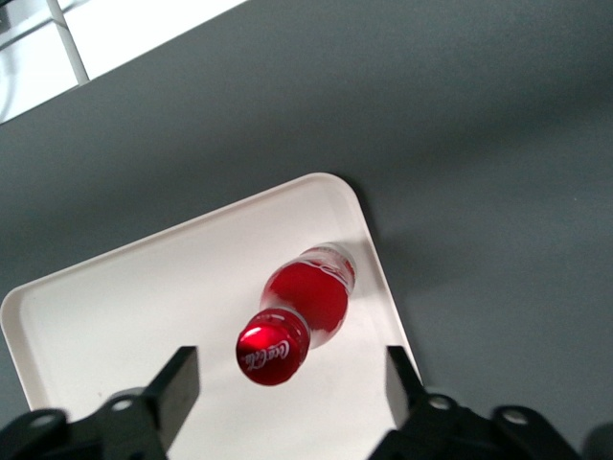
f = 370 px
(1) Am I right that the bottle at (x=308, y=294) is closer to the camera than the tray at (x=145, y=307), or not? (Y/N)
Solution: Y.
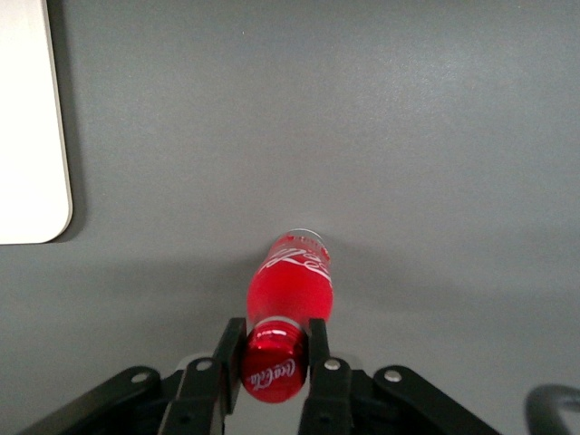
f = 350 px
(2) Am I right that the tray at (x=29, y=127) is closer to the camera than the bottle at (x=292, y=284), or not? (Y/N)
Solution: N.
